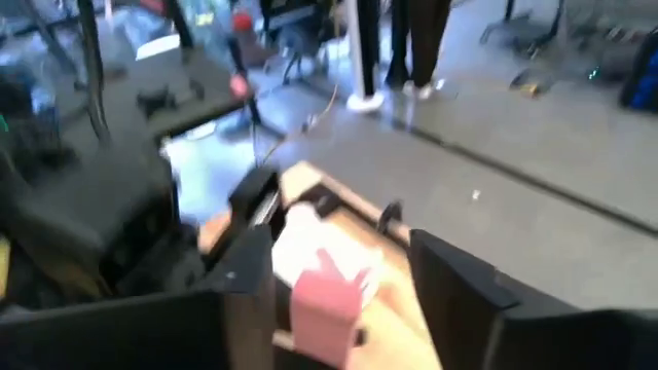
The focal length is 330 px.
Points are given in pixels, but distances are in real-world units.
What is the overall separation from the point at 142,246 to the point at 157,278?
17 millimetres

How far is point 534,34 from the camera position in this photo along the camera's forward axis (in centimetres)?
292.9

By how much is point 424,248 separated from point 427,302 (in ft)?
0.05

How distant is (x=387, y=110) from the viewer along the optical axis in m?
2.60

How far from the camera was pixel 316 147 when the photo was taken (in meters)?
2.37

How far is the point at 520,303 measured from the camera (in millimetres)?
61

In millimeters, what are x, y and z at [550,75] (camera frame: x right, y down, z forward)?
(1718, -877, 2647)

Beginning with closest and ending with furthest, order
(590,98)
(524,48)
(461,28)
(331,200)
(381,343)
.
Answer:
(381,343)
(331,200)
(590,98)
(524,48)
(461,28)

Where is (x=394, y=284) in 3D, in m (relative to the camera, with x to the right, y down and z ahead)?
(0.097, 0.163, 0.549)

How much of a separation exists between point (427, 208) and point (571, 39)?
214.5 cm

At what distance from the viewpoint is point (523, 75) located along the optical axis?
2693 millimetres

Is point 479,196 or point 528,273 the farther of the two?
point 479,196

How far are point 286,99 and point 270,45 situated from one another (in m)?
0.65

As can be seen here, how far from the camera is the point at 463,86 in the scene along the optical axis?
8.923 feet

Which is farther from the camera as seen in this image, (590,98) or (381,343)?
(590,98)

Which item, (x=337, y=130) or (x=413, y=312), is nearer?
(x=413, y=312)

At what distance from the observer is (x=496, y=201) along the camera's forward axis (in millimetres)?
1773

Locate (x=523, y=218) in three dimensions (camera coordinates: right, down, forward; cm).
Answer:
(94.5, 16.6, 166.8)

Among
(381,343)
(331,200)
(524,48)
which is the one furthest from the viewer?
(524,48)

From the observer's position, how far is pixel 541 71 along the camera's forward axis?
270.7cm

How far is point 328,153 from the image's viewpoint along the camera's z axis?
2293 millimetres

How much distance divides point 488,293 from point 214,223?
710 millimetres

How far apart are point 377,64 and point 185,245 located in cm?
302.5
